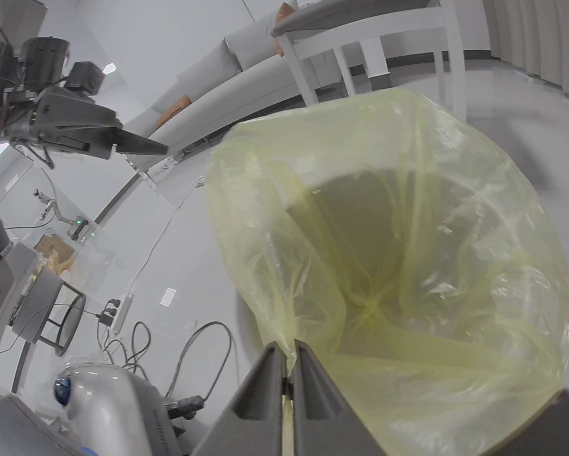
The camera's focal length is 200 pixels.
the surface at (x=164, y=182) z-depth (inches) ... 68.4
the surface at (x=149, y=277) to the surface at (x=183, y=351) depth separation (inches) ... 11.9
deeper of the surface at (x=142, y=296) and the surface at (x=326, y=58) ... surface at (x=326, y=58)
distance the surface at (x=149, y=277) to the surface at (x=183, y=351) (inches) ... 17.4
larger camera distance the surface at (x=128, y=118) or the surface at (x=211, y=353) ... surface at (x=128, y=118)
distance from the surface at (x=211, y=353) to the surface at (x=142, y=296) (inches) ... 18.6
